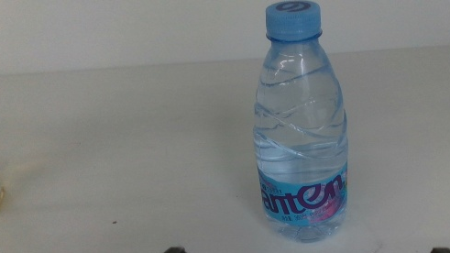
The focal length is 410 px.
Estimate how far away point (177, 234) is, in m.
0.339
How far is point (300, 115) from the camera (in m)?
0.255
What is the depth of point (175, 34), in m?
0.607
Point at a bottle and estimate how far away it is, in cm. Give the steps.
Position in the image: (300, 115)
Edges: (255, 121), (345, 121)
Size in the image = 345 - 255 = 90 px
Physical size ≈ 6.0 cm
Distance = focal length × physical size / size in the image = 410 × 6.0 / 90 = 27.3 cm
